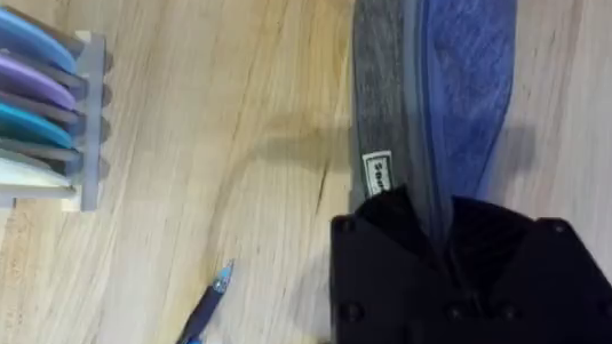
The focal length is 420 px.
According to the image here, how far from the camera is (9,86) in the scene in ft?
0.79

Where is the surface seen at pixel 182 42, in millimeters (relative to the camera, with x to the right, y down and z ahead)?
(-86, -91, 298)

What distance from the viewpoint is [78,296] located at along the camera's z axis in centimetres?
29.9

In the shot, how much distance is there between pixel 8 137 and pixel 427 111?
23.2 cm

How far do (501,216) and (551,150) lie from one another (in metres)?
0.11

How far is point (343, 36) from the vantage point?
273 mm

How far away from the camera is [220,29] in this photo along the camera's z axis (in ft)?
0.96

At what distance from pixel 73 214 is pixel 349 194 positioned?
0.20 metres

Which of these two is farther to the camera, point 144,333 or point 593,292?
point 144,333

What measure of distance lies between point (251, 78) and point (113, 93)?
0.10m

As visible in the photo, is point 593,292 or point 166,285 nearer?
point 593,292

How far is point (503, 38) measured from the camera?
0.21m

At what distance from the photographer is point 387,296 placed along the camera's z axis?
11.8 centimetres

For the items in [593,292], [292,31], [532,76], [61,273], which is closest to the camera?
[593,292]

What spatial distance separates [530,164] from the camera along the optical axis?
24.3 cm

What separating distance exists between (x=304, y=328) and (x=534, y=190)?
0.538 ft

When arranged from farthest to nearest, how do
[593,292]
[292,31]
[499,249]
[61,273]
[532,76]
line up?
[61,273] → [292,31] → [532,76] → [499,249] → [593,292]

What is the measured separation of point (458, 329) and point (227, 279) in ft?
0.66

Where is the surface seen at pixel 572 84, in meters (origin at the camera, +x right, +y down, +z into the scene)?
(0.159, -0.052, 0.242)

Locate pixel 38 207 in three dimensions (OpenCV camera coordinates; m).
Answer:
(-0.194, 0.026, 0.312)

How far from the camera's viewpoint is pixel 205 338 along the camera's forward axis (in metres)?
0.28

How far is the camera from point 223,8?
11.56 inches
